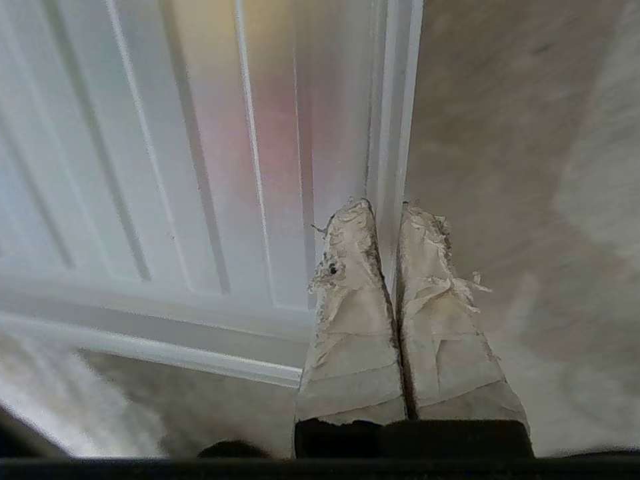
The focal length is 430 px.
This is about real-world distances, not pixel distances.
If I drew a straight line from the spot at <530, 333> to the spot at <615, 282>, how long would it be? about 5.1 cm
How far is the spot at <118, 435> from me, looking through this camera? about 68.3 cm
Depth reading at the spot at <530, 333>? about 21.9 cm
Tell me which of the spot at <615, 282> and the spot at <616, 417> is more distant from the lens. the spot at <616, 417>
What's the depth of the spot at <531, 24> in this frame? about 15.6 cm
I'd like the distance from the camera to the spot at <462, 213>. about 20.6 cm
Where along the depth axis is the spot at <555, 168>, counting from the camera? about 17.5 cm
